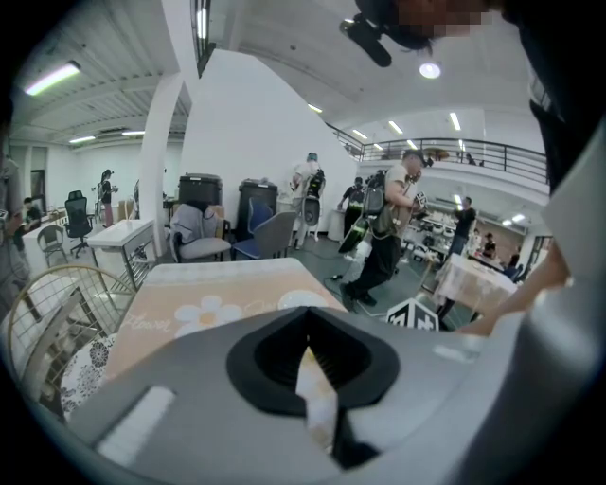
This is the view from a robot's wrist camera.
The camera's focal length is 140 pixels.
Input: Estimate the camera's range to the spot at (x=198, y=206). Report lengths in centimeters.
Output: 117.5 centimeters.
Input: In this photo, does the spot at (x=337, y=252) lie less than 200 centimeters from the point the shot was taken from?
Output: No.
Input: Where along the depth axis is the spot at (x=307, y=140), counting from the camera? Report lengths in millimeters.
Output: 2660 millimeters.
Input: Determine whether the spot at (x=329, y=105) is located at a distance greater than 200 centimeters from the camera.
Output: Yes.
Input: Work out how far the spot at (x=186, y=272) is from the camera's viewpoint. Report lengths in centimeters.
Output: 42.6 centimeters.
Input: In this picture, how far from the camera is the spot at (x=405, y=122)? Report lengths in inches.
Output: 167.4 inches.
